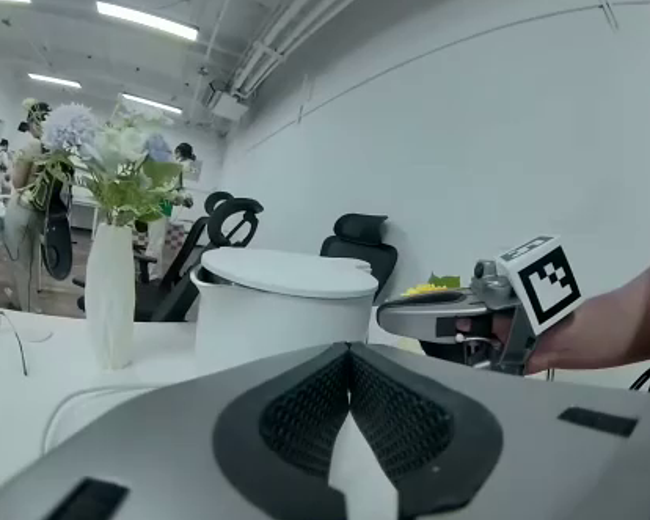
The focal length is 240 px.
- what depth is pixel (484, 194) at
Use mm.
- 825 millimetres, roughly.
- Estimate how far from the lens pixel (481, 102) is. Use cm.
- Roughly 79.6 centimetres from the viewpoint.
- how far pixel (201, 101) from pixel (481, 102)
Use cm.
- Close to 483.9 centimetres.
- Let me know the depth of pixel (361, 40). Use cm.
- 149.7 centimetres, roughly.
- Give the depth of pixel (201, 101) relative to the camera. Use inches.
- I'd say 145.8 inches.
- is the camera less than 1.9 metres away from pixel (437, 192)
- yes
